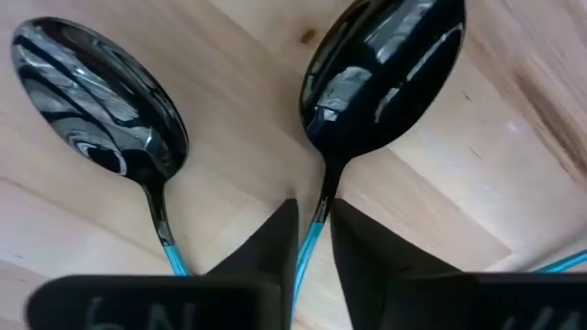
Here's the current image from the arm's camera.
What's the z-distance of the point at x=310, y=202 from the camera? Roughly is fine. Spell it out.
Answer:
Four inches
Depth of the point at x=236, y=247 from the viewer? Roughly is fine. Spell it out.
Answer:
Four inches
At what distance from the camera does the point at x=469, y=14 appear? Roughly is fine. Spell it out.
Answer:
Three inches
